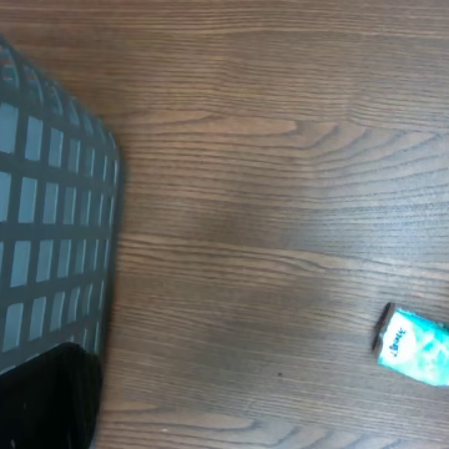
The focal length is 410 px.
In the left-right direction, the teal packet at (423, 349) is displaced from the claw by 5 in to the right.
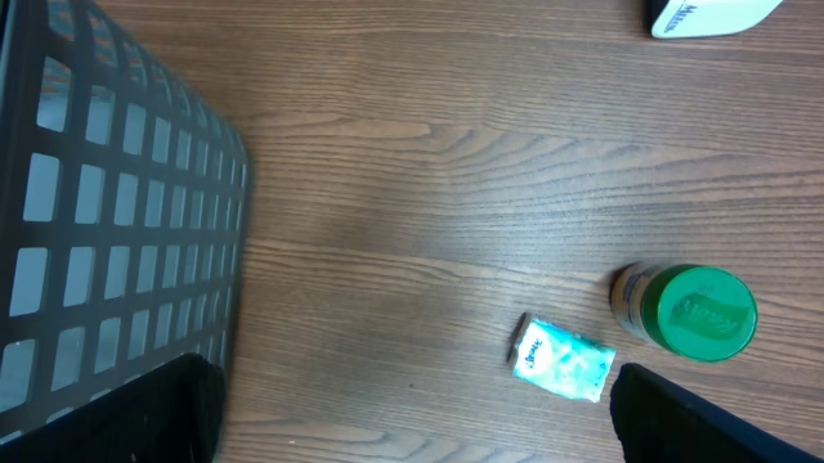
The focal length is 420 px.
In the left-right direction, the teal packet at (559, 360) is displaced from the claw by 5 in to the right.
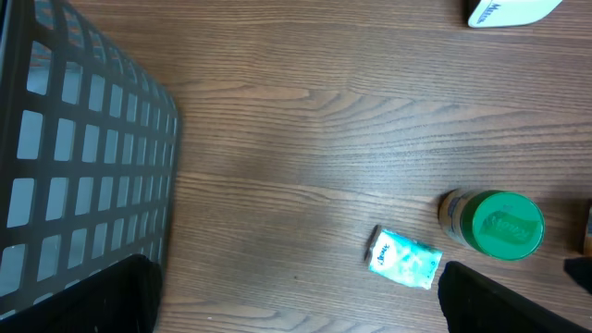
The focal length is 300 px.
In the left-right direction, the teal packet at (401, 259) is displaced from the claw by 5 in to the right.
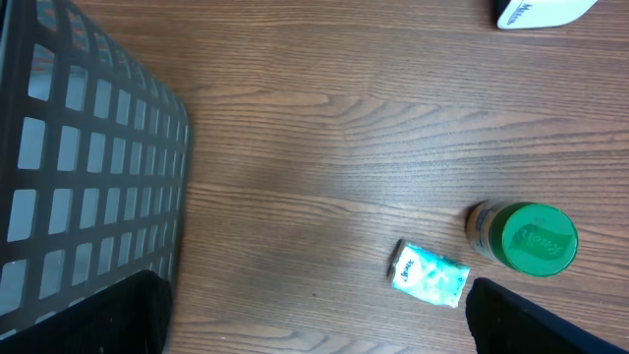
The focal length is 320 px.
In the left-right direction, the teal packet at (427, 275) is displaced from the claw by 5 in to the right.
